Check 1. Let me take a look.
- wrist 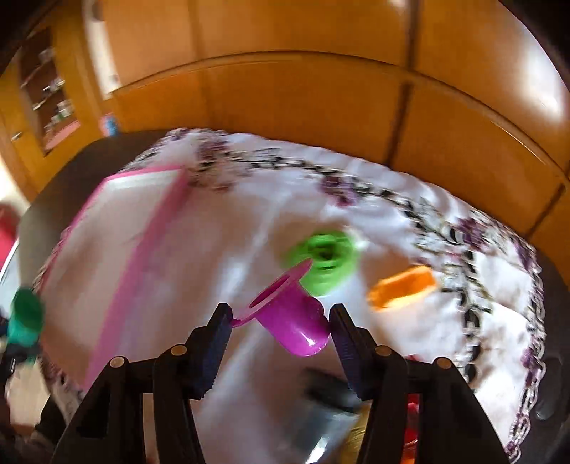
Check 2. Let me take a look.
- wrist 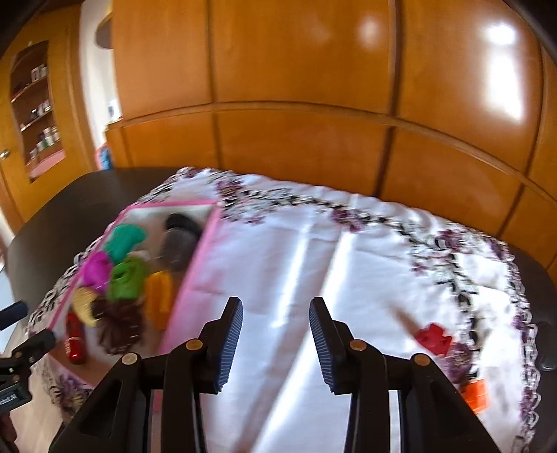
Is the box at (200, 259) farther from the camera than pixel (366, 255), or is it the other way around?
pixel (366, 255)
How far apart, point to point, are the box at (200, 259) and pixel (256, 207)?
15.1 centimeters
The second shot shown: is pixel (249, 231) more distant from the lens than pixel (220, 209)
no
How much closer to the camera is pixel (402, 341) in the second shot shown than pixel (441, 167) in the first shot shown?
9.6 centimeters
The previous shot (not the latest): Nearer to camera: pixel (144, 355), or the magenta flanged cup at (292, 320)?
the magenta flanged cup at (292, 320)
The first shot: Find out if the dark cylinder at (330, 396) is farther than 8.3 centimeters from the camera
yes
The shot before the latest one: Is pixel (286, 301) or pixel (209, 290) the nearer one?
pixel (286, 301)
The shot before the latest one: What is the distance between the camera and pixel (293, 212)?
24.6 centimeters
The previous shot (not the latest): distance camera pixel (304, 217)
24.2 centimeters
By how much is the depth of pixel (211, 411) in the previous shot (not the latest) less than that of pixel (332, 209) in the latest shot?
23.0 centimeters
